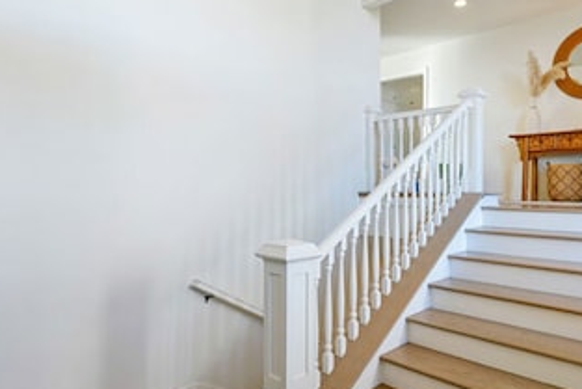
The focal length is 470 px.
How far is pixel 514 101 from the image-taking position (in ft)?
17.5

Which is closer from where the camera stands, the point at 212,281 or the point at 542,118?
the point at 212,281

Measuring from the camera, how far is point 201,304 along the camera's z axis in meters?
3.12

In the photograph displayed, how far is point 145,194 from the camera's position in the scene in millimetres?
2898

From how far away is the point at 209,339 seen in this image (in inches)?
124

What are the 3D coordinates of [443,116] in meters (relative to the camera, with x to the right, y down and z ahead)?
(1.14, -0.58, 3.32)

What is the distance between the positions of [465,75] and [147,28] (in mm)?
4377

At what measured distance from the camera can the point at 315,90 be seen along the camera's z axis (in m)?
3.65

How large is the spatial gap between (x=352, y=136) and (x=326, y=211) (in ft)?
2.22

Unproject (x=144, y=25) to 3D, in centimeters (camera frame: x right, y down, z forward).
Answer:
(-84, -101, 285)

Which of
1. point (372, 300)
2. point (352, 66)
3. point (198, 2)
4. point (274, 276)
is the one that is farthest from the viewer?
point (352, 66)

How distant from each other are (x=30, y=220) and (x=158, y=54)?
1.15m

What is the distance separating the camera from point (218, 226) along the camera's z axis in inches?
125

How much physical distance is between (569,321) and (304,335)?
1.22 m

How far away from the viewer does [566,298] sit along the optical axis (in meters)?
2.21

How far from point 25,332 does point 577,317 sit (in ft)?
8.79

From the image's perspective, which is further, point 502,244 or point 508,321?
point 502,244

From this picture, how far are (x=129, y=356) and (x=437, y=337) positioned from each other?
175 centimetres

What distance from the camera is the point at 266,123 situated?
3.38m

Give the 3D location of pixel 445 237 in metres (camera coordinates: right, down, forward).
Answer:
(0.97, 0.26, 2.82)

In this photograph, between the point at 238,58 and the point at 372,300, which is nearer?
the point at 372,300

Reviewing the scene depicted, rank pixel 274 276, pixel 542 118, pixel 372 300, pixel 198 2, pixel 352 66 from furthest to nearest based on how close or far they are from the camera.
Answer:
pixel 542 118, pixel 352 66, pixel 198 2, pixel 372 300, pixel 274 276

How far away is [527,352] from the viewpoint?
6.45ft
